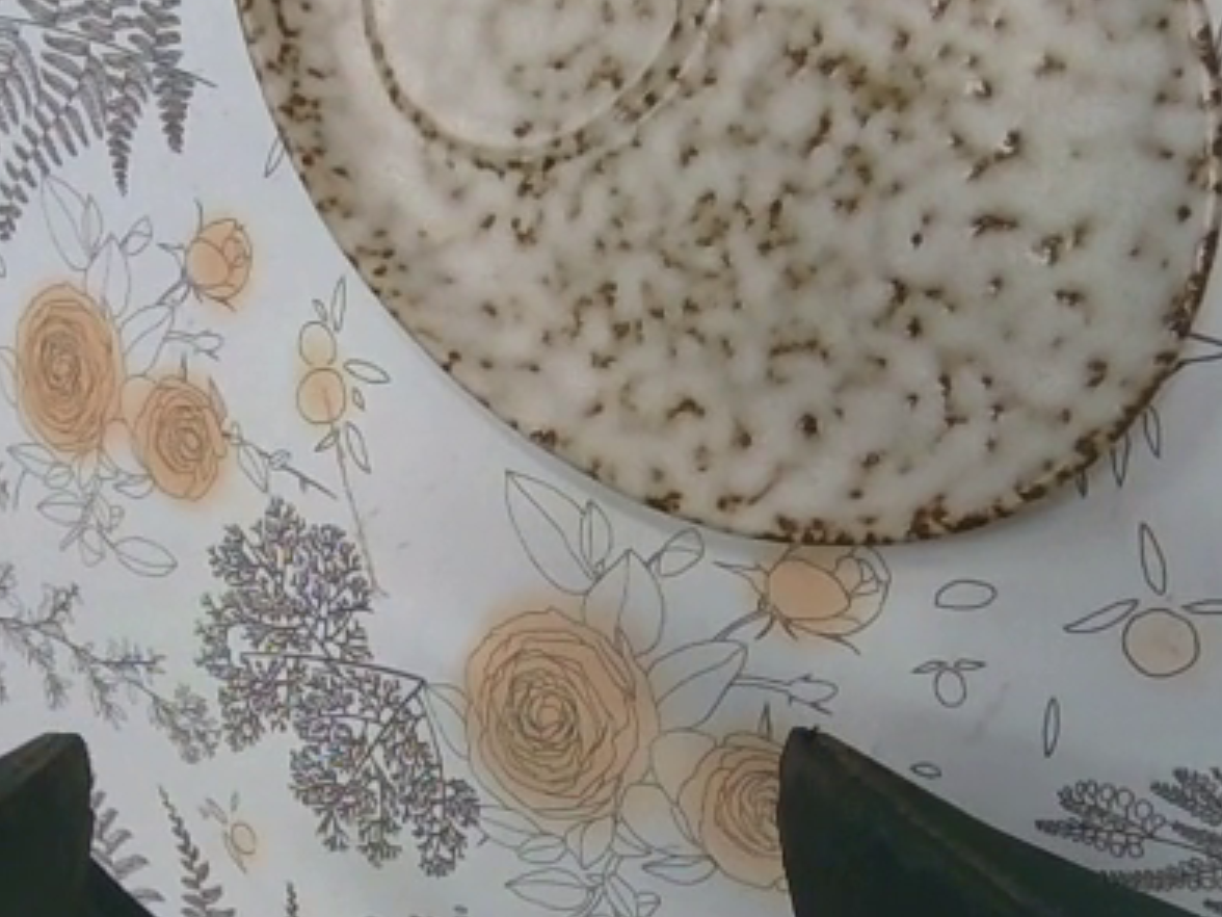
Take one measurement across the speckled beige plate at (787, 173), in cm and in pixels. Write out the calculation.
Real span ~ 13.5 cm
Opposite edges: (313, 193), (1217, 193)
Apparent span = 1217 - 313 = 904 px
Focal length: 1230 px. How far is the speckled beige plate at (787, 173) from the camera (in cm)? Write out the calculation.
Distance = focal length * real span / apparent span = 1230 * 13.5 / 904 = 18.4 cm
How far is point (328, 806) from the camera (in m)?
0.26
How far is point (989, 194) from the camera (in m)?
0.16
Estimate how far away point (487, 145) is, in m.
0.20
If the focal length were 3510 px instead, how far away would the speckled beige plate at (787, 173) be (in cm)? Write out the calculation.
Distance = focal length * real span / apparent span = 3510 * 13.5 / 904 = 52.4 cm
